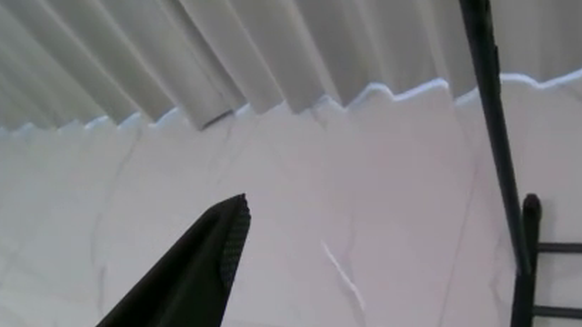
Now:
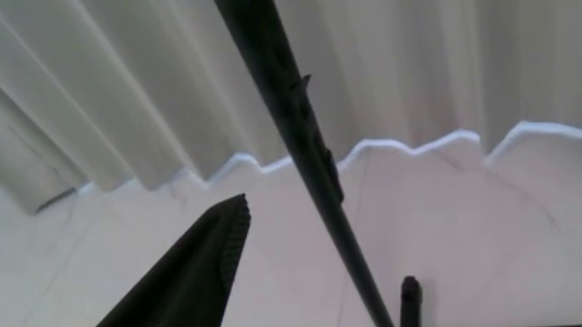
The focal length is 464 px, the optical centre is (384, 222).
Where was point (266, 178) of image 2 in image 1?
[396, 106]
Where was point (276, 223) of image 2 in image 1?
[407, 145]
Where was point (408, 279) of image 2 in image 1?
[530, 196]
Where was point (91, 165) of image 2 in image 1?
[249, 89]
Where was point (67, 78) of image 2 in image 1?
[242, 9]
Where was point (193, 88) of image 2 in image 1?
[343, 20]
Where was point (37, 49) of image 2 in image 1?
out of view
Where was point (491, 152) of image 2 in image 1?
out of view
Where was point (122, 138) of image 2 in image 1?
[279, 65]
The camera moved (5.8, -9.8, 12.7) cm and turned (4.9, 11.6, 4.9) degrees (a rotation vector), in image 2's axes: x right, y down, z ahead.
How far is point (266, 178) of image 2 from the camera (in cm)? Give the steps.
In image 1: (396, 106)
Lens distortion: small
Corrected for the turn = (396, 106) rotated by (-4.9, -11.6, -4.9) degrees = (294, 149)
Shift in y = 149 - 178 = -29 px
Pixels from centre = 149 - 222 = -73 px
Depth = (focal length * move down - pixels from centre * move ahead) / shift = (464 * (-9.8) - (-73) * 12.7) / (-29) = (-4547.2 - (-927.1)) / (-29) = -3620.1 / (-29) = 124.8 cm
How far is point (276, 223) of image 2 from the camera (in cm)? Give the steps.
In image 1: (407, 145)
Lens distortion: small
Corrected for the turn = (407, 145) rotated by (-4.9, -11.6, -4.9) degrees = (308, 187)
Shift in y = 187 - 223 = -36 px
Pixels from centre = 187 - 222 = -35 px
Depth = (focal length * move down - pixels from centre * move ahead) / shift = (464 * (-9.8) - (-35) * 12.7) / (-36) = (-4547.2 - (-444.5)) / (-36) = -4102.7 / (-36) = 114.0 cm
